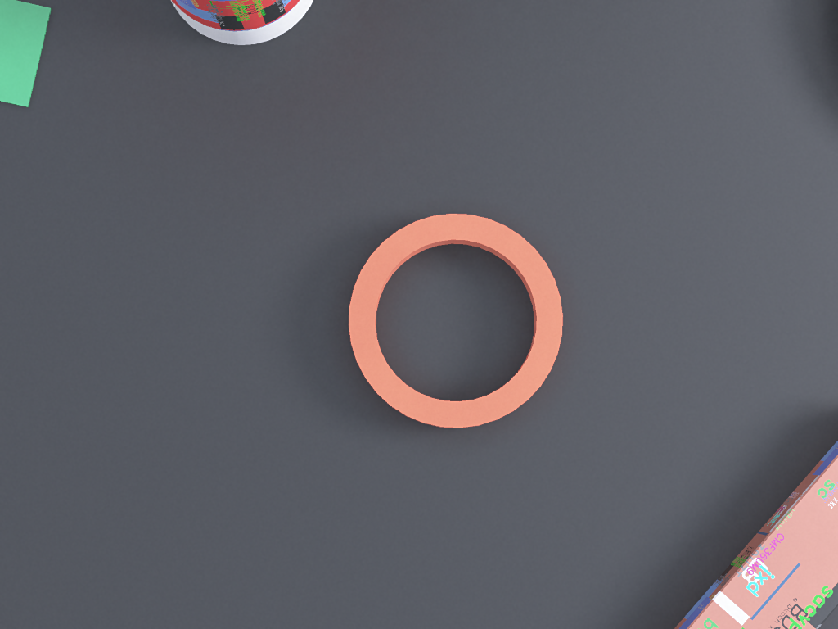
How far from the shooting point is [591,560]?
3.885 feet

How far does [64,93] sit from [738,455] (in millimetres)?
367

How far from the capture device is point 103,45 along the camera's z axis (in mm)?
1197

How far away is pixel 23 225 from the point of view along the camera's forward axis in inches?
46.96

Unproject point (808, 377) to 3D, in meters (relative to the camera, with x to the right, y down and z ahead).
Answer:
(0.186, 0.030, 1.189)

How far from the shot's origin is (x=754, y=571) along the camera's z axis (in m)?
1.148

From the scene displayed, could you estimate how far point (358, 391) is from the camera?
118.8cm

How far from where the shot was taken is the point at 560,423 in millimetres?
1188

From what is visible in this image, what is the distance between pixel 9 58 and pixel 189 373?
0.571ft

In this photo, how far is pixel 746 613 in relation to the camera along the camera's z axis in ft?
3.762

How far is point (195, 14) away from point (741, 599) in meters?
0.368

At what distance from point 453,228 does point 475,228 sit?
0.033ft

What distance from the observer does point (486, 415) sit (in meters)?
1.164

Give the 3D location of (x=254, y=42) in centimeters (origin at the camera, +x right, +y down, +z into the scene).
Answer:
(-7.9, -13.0, 119.2)

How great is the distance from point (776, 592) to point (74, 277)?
363 millimetres

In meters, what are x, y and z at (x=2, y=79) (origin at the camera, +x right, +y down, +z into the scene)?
(-0.200, -0.113, 1.194)

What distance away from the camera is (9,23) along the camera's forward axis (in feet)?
3.923
